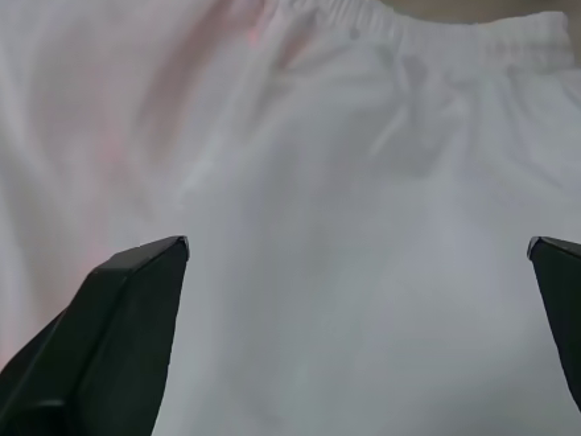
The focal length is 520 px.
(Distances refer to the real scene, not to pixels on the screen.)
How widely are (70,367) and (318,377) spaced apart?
4.33 inches

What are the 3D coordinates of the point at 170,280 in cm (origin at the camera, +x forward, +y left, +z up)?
(9.3, 2.1, -1.1)

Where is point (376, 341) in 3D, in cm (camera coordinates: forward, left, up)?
(16.7, -2.8, -4.0)

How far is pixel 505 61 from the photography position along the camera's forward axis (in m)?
0.241

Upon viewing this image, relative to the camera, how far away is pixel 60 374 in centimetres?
6.1

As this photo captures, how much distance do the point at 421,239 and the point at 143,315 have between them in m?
0.129

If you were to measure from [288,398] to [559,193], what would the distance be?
0.411 ft

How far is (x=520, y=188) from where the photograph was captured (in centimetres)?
19.5

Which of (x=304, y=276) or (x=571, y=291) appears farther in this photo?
(x=304, y=276)

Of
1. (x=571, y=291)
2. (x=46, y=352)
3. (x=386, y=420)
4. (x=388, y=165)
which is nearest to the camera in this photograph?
(x=46, y=352)

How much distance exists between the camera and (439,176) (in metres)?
0.202

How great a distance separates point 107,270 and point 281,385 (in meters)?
0.096

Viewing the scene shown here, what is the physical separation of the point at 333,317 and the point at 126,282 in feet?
0.353

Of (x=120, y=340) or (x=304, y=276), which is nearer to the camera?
(x=120, y=340)

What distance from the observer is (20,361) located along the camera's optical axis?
2.57 inches

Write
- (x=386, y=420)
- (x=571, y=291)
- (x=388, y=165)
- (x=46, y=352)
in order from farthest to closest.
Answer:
(x=388, y=165), (x=386, y=420), (x=571, y=291), (x=46, y=352)

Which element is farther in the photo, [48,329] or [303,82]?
[303,82]

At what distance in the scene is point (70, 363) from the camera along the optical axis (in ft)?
0.205

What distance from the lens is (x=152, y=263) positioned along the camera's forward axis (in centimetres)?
8.4

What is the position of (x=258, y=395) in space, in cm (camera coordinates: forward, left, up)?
(15.8, 1.0, -5.4)

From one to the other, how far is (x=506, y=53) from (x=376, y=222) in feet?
0.391

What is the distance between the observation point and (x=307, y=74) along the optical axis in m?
0.210

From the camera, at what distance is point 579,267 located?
8.7 centimetres
